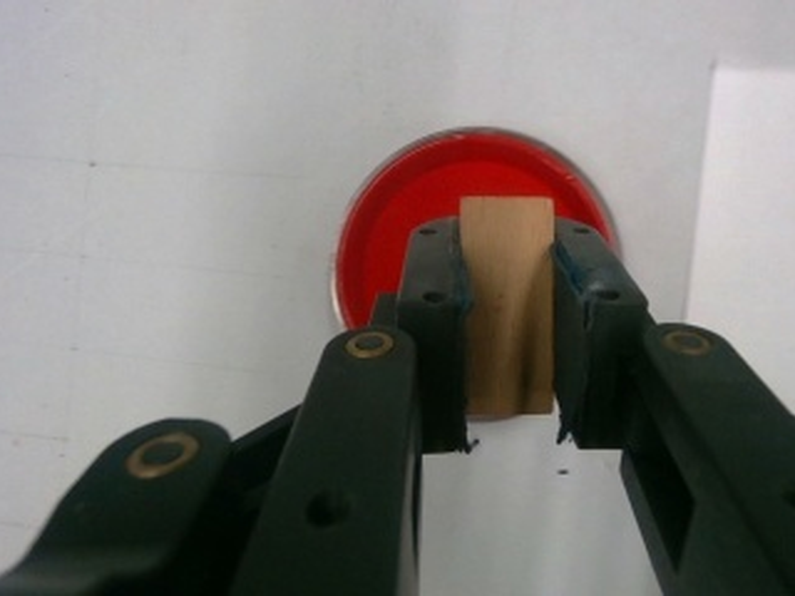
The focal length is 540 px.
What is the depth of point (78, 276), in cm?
17.2
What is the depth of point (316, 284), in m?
0.164
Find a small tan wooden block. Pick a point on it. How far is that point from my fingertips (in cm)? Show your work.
Where the fingertips would meet: pixel (496, 275), depth ≈ 10.8 cm
Small tan wooden block: pixel (505, 224), depth ≈ 9.4 cm
Ahead = object depth − fingertip depth = 9.4 − 10.8 = -1.4 cm
Right of the fingertips ≈ 0.1 cm
Down from the fingertips ≈ -0.8 cm
Total distance = √(ahead² + right² + down²) = √((-1.4)² + 0.1² + (-0.8)²) = 1.6 cm
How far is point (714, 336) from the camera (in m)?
0.078
